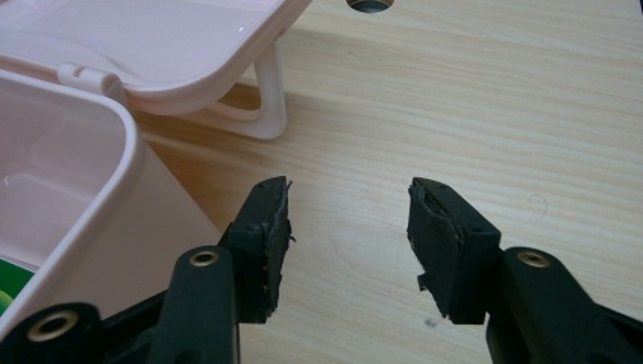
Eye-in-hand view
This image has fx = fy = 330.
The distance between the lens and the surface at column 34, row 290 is 0.080 m.
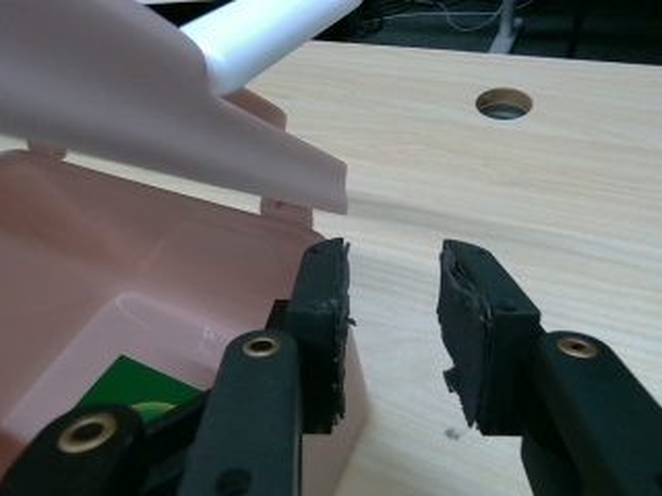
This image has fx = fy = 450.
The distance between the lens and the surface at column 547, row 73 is 0.414 m.
